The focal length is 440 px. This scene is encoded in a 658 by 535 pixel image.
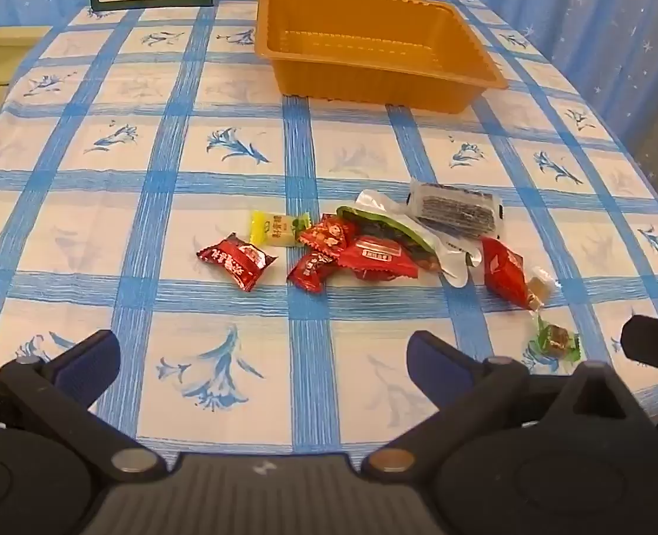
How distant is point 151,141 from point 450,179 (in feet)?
0.948

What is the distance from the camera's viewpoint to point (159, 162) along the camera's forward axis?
36.3cm

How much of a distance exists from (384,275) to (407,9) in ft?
1.418

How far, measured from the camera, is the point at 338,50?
518 mm

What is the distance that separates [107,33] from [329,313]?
506 mm

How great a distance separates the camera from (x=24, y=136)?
13.96 inches

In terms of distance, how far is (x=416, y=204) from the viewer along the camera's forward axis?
0.356 metres

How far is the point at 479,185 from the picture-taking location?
0.407 m

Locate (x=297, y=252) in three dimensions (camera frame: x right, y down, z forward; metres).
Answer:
(-0.023, -0.011, 0.327)

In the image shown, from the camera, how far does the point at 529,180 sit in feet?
1.399

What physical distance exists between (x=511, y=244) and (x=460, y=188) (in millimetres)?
74

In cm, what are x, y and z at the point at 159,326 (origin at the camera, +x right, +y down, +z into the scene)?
(-11.0, 4.1, 27.3)

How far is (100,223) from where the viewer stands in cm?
31.4

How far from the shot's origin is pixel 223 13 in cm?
56.1

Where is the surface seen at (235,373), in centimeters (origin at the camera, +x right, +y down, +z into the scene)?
(-5.7, 6.7, 26.5)

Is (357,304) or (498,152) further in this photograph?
(498,152)

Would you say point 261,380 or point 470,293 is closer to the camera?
point 261,380

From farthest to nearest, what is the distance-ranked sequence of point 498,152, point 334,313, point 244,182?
point 498,152 > point 244,182 > point 334,313

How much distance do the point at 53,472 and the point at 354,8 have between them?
1.982 ft

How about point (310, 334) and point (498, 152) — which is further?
point (498, 152)

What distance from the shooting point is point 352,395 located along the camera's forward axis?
0.269 metres

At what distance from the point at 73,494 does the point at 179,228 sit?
295mm

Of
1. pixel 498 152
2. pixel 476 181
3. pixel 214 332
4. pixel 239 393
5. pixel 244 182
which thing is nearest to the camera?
pixel 239 393
